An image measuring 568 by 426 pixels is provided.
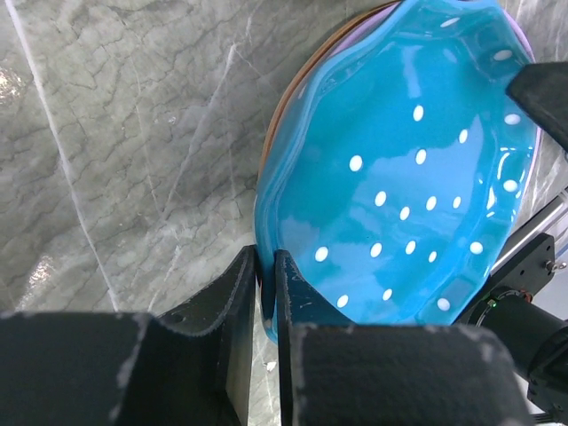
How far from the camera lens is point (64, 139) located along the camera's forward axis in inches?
5.86

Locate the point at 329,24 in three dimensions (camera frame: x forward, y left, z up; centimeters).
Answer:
(18.2, -2.5, 10.1)

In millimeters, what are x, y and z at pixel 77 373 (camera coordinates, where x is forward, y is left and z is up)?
(31, 18, -14)

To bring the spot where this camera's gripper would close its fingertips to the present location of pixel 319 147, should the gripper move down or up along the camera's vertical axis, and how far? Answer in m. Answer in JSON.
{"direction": "up", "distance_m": 0.050}

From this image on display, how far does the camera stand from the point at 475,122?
0.21 metres

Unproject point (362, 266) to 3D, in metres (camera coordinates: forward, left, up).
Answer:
(0.208, -0.048, -0.031)

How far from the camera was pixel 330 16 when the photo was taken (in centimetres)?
18.1

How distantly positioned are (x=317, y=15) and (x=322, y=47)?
17 mm

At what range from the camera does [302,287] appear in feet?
0.33

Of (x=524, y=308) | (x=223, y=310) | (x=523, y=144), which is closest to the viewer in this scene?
(x=223, y=310)

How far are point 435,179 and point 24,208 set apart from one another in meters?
0.22

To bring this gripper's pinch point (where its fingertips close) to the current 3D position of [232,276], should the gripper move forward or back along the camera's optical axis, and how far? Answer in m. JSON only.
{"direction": "back", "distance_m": 0.042}

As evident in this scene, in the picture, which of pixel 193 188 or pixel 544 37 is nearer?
pixel 193 188

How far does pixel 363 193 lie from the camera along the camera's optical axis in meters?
0.19

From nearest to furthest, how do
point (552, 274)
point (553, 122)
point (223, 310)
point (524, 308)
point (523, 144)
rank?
1. point (223, 310)
2. point (553, 122)
3. point (523, 144)
4. point (524, 308)
5. point (552, 274)

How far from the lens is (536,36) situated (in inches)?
9.97

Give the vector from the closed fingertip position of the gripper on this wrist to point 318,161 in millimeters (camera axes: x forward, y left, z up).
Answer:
(21, -23, 44)

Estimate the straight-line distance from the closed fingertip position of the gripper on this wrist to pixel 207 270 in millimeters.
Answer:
66

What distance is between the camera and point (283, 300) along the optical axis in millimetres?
90

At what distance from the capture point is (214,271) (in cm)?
20.4

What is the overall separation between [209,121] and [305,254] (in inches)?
3.29

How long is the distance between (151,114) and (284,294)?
113 millimetres

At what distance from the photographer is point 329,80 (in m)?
0.15

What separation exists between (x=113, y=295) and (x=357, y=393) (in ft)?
0.60

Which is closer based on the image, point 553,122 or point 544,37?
point 553,122

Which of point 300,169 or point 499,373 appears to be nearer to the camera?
point 499,373

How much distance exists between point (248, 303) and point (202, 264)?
0.11 metres
